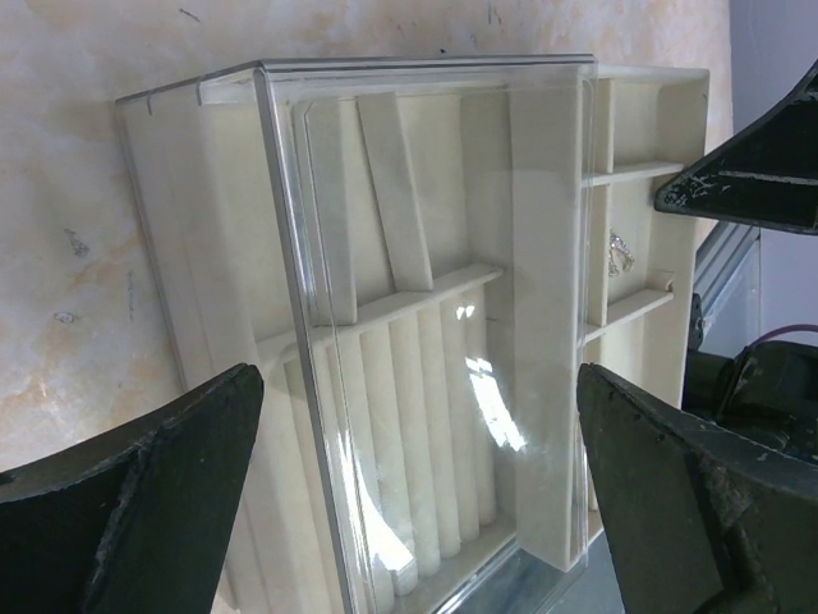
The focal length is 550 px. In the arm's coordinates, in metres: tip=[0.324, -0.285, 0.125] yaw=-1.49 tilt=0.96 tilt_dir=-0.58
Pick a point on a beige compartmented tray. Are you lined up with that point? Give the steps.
Beige compartmented tray: pixel (465, 166)
Going straight down, the gripper lands at: (239, 320)
Offset right in the picture: about 0.074 m
Offset up in the picture: about 0.063 m
Picture right, in the arm's axes = (cos(yaw), sin(yaw)) = (cos(-1.49), sin(-1.49)) = (0.081, -0.997)
Picture up, in the arm's axes = (-sin(yaw), cos(yaw)) = (0.997, 0.081)
Move = offset right * picture right + offset up * picture up = 0.074 * (0.081, -0.997) + 0.063 * (0.997, 0.081) = (0.069, -0.069) m
Target = tip + move = (0.324, -0.285) + (0.069, -0.069) = (0.393, -0.354) m
Length of the move = sqrt(0.069^2 + (-0.069)^2) = 0.098 m
Lined up (within 0.02 m)? 0.098 >= 0.02, so no
